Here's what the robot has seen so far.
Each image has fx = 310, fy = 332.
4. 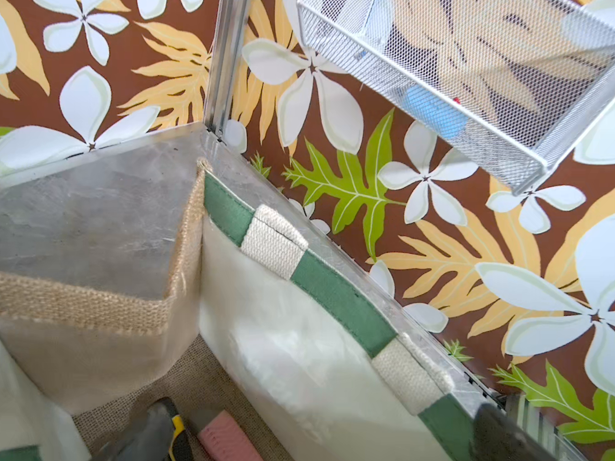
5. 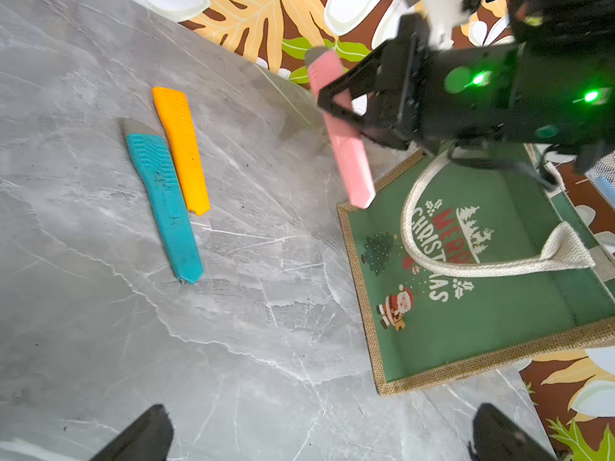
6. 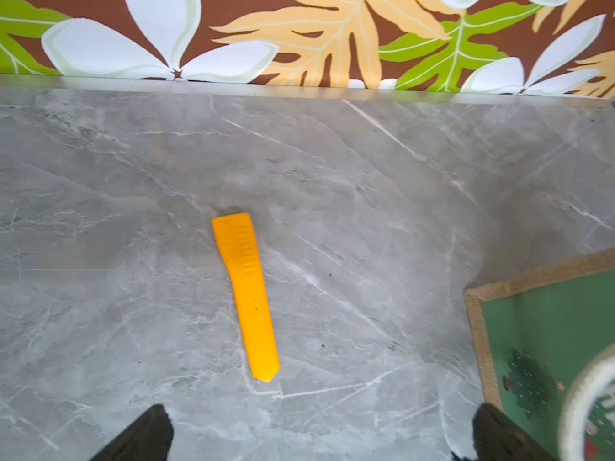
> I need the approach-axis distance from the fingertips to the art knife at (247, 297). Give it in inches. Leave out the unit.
6.1
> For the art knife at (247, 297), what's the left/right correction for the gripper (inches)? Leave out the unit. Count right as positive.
-2.4
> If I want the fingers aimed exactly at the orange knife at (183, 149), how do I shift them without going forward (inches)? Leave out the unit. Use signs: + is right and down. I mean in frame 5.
[-5.5, -1.3]
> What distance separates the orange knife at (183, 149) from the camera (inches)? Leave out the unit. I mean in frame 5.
12.3
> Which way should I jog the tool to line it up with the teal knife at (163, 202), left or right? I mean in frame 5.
left
